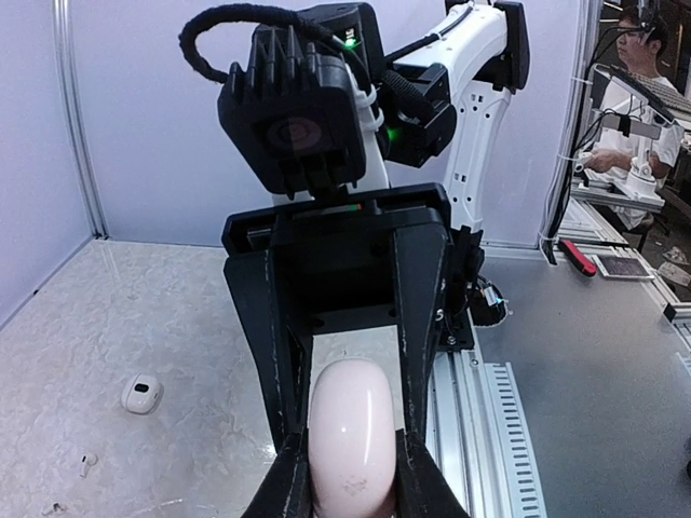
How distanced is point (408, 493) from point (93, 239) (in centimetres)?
95.4

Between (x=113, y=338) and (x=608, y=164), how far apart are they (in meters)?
1.423

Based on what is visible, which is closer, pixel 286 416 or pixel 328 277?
pixel 286 416

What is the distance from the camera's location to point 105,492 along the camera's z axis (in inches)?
11.67

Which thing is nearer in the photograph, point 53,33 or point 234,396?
point 234,396

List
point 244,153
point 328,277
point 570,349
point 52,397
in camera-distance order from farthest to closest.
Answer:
point 570,349 > point 52,397 > point 328,277 > point 244,153

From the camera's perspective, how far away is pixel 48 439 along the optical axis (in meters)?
0.333

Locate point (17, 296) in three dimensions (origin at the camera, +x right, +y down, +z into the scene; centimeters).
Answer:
(-64.1, 7.1, 54.7)

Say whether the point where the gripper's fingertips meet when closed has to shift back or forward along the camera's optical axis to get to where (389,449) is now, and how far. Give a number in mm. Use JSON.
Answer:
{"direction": "back", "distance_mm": 18}

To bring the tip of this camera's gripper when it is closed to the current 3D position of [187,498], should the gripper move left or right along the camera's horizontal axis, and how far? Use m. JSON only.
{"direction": "left", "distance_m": 0.163}

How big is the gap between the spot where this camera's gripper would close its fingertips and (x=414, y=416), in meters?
0.030

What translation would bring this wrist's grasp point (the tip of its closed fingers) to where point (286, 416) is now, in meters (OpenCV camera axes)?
(-0.022, 0.004, 0.030)

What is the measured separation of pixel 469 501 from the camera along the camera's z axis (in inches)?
12.48

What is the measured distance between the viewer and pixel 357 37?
0.595 feet

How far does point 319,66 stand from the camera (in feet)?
0.281

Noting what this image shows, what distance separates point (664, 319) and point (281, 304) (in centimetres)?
74.0

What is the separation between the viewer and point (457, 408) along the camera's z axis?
1.379 feet

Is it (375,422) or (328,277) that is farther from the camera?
(328,277)

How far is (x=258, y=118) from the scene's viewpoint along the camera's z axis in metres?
0.092

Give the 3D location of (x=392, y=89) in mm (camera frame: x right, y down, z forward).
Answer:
(29, -108, 224)

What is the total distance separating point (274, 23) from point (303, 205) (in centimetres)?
8.0

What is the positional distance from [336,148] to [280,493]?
0.091m

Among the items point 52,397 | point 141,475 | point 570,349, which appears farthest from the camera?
point 570,349

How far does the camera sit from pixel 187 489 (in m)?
0.320

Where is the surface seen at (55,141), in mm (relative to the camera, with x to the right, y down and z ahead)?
(-622, -251, 622)

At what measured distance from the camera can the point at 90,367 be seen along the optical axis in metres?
0.442

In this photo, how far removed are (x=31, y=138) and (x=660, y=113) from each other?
1.119m
